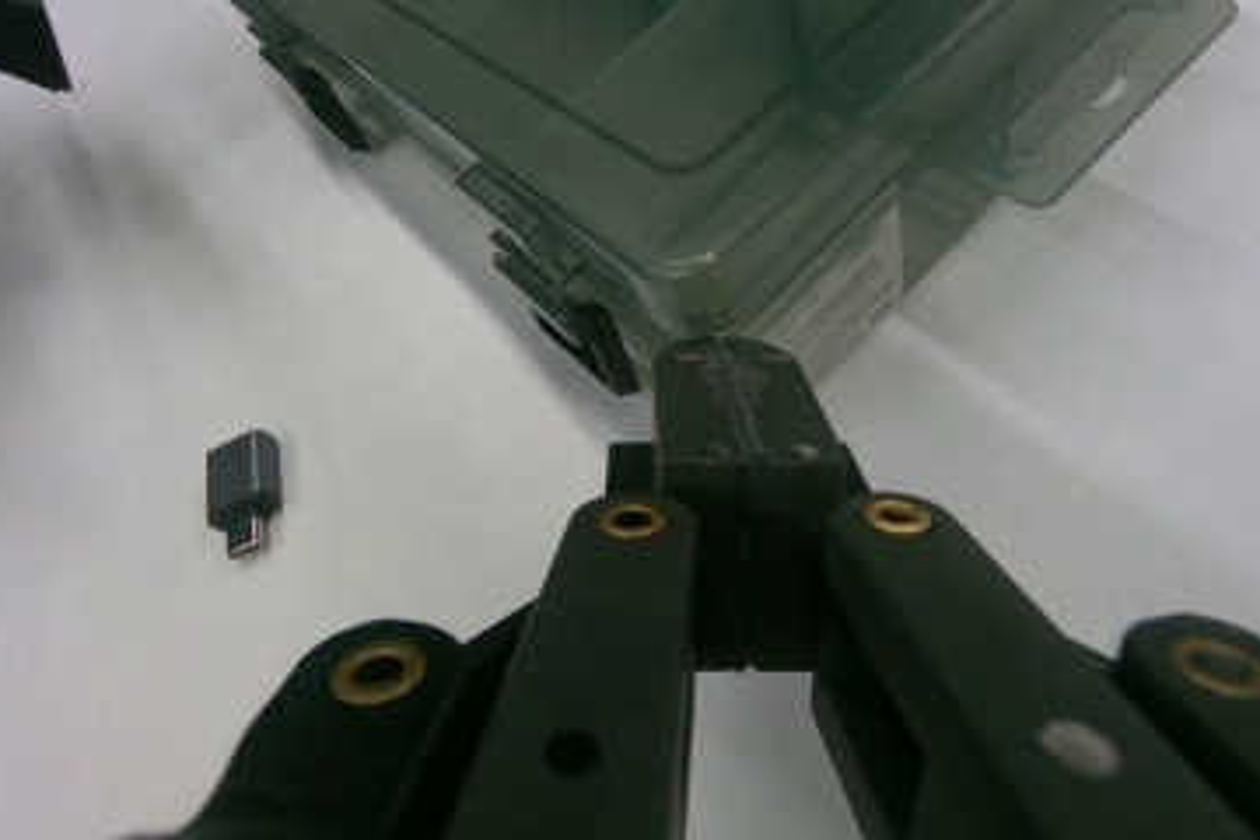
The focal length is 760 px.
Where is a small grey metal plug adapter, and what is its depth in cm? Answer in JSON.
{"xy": [246, 477], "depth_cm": 15.8}
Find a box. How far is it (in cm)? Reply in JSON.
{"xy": [729, 159], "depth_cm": 10.5}
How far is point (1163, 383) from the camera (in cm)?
11.8
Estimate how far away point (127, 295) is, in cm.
21.4
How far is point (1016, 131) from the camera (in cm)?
10.6
